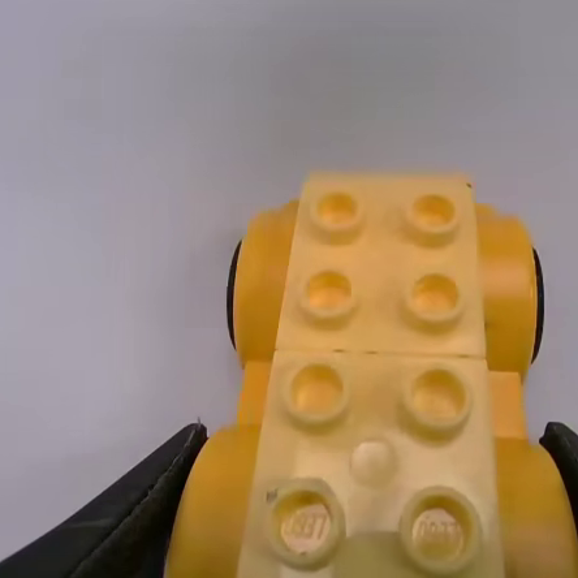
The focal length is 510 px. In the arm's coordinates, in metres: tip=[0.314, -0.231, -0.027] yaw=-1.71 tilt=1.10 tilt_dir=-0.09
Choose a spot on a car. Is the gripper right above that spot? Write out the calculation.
Car: at (288, 266)
Spot straight below the gripper: (365, 455)
Error right in the image ≈ -0.012 m
Error up in the image ≈ 0.025 m
Image right, in the arm's axes = (cos(yaw), sin(yaw)) = (cos(-1.71), sin(-1.71)) = (-0.139, -0.990)
Image up, in the arm's axes = (-sin(yaw), cos(yaw)) = (0.990, -0.139)
Move = error right · image right + error up · image up = -0.012 · (-0.139, -0.990) + 0.025 · (0.990, -0.139) = (0.026, 0.008) m
Target = tip + move = (0.314, -0.231) + (0.026, 0.008) = (0.340, -0.223) m
Length of the move = √(0.026² + 0.008²) = 0.027 m
Lined up (within 0.02 m)? 0.027 ≥ 0.02, so no
